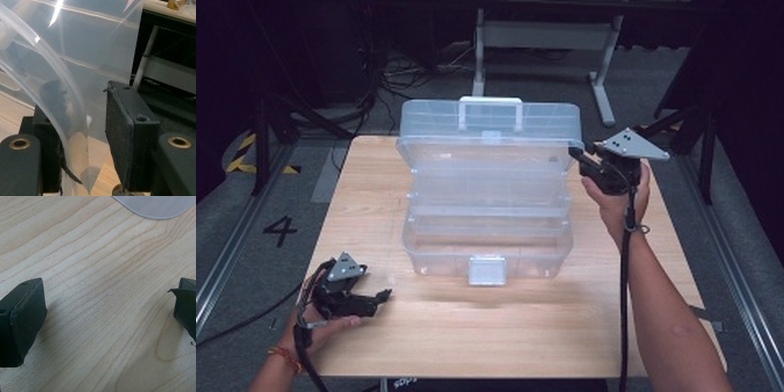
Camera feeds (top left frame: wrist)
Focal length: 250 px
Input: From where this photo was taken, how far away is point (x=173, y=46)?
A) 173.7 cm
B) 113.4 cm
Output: A
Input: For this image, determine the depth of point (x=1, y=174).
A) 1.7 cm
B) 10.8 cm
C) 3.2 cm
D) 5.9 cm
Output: D
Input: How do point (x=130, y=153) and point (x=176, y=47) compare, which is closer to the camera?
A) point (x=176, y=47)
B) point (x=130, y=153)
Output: B
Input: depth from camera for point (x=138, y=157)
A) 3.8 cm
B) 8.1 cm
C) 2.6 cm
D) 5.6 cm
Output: B
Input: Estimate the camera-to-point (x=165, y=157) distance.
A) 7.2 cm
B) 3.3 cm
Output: A
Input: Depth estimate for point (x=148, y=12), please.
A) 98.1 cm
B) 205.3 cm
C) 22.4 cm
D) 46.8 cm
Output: A
